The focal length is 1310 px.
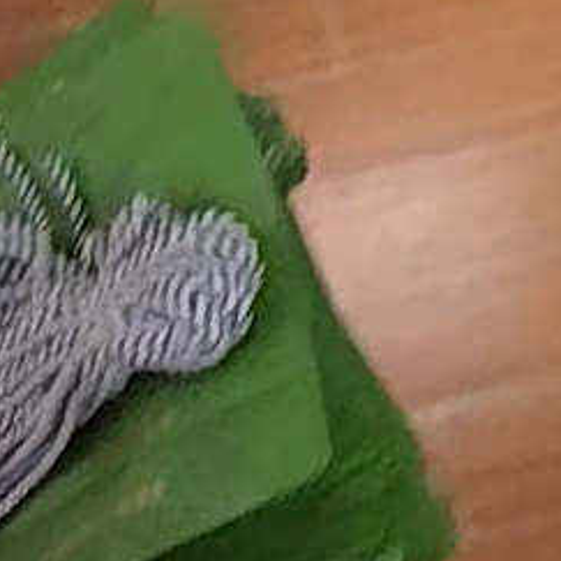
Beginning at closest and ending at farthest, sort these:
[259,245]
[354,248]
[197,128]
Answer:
[259,245]
[197,128]
[354,248]

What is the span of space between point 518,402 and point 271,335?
1087mm

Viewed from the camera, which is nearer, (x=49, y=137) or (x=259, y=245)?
(x=259, y=245)

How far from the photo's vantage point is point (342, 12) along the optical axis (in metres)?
1.644

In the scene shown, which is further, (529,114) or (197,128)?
(529,114)

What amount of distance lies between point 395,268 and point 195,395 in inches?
42.31

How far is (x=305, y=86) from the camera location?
159.5 cm

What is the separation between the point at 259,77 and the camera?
1.584m

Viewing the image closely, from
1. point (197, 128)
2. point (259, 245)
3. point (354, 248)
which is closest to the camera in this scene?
point (259, 245)

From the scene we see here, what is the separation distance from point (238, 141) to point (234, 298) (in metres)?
0.078

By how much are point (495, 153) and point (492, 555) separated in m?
0.473

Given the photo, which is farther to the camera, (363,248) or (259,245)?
(363,248)

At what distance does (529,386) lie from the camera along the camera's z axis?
4.936 ft

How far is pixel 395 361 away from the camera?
1.496 metres

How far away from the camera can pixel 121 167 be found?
51.6cm

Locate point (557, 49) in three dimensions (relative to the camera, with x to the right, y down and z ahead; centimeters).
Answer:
(34.7, -29.0, 161.9)

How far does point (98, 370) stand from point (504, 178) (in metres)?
1.154

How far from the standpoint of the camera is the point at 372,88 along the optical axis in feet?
5.254

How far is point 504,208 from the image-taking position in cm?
155.3

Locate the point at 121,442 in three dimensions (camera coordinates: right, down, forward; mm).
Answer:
(-56, 57, 476)

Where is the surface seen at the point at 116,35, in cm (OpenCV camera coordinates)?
(-6.5, -9.7, 52.5)

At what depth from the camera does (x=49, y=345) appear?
474 millimetres

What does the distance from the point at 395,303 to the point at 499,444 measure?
200 millimetres
